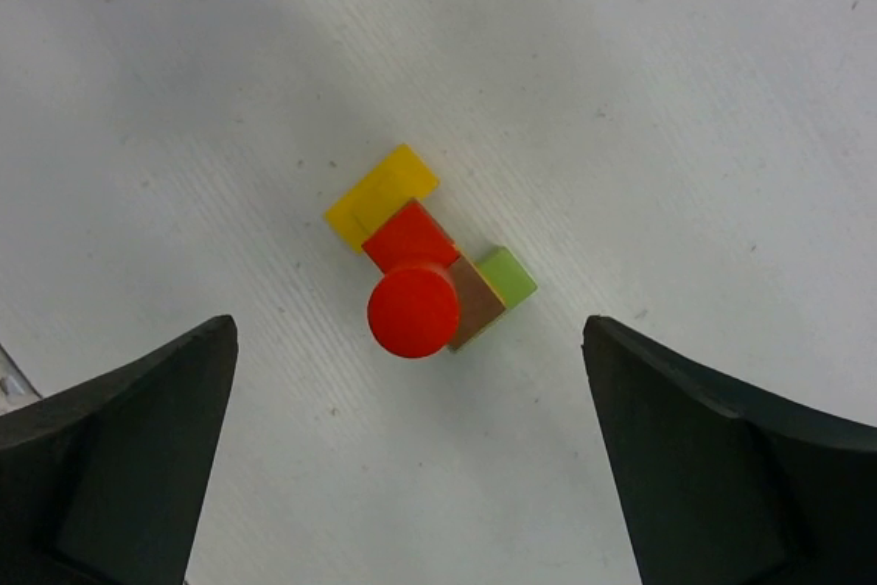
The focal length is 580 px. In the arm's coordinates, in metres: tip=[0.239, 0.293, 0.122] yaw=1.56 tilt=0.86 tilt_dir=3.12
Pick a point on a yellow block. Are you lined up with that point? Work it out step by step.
Yellow block: at (400, 179)
Where the gripper would land if it went straight down: (414, 301)
Error right in the picture ≈ -0.006 m
Error up in the picture ≈ 0.045 m
Picture right, in the arm's axes = (cos(yaw), sin(yaw)) = (cos(1.56), sin(1.56)) = (0.011, 1.000)
Picture up, in the arm's axes = (-sin(yaw), cos(yaw)) = (-1.000, 0.011)
Move = error right × picture right + error up × picture up = -0.006 × (0.011, 1.000) + 0.045 × (-1.000, 0.011) = (-0.045, -0.006) m
Target = tip + move = (0.239, 0.293) + (-0.045, -0.006) = (0.194, 0.287) m
Distance to move = √((-0.045)² + (-0.006)²) = 0.045 m
Lined up (within 0.02 m)? 0.045 ≥ 0.02, so no
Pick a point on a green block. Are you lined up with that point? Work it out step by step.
Green block: at (498, 267)
Where the gripper would land if it went straight down: (414, 301)
Error right in the picture ≈ 0.038 m
Error up in the picture ≈ 0.006 m
Picture right, in the arm's axes = (cos(yaw), sin(yaw)) = (cos(1.56), sin(1.56)) = (0.011, 1.000)
Picture up, in the arm's axes = (-sin(yaw), cos(yaw)) = (-1.000, 0.011)
Move = error right × picture right + error up × picture up = 0.038 × (0.011, 1.000) + 0.006 × (-1.000, 0.011) = (-0.006, 0.038) m
Target = tip + move = (0.239, 0.293) + (-0.006, 0.038) = (0.233, 0.331) m
Distance to move = √((-0.006)² + 0.038²) = 0.038 m
Lined up (within 0.02 m)? 0.038 ≥ 0.02, so no
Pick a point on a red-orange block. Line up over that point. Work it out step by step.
Red-orange block: at (410, 237)
Where the gripper would land if it went straight down: (414, 301)
Error right in the picture ≈ -0.001 m
Error up in the picture ≈ 0.020 m
Picture right, in the arm's axes = (cos(yaw), sin(yaw)) = (cos(1.56), sin(1.56)) = (0.011, 1.000)
Picture up, in the arm's axes = (-sin(yaw), cos(yaw)) = (-1.000, 0.011)
Move = error right × picture right + error up × picture up = -0.001 × (0.011, 1.000) + 0.020 × (-1.000, 0.011) = (-0.020, -0.001) m
Target = tip + move = (0.239, 0.293) + (-0.020, -0.001) = (0.219, 0.292) m
Distance to move = √((-0.020)² + (-0.001)²) = 0.02002 m
Lined up to begin with (within 0.02 m)? 0.02002 ≥ 0.02, so no
